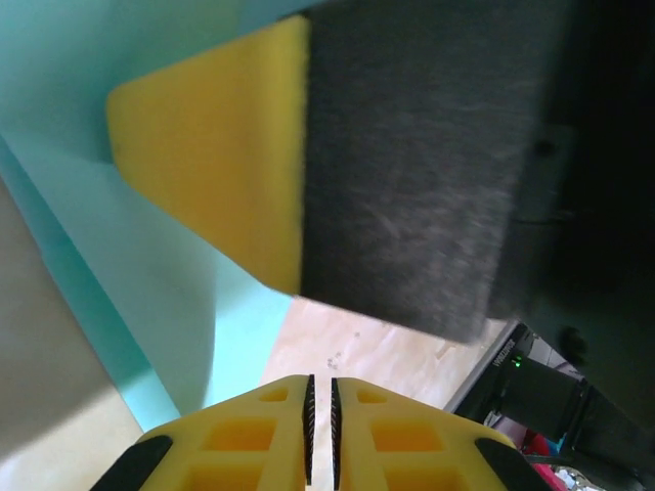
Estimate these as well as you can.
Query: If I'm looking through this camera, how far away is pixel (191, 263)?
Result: approx. 0.098 metres
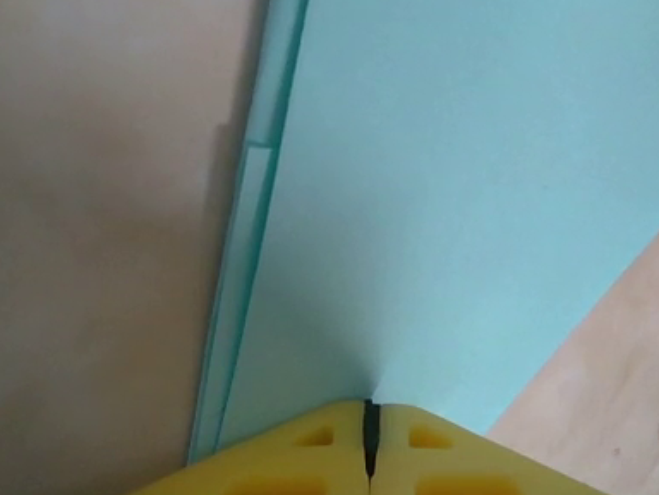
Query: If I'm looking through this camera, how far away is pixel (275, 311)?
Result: approx. 0.079 metres
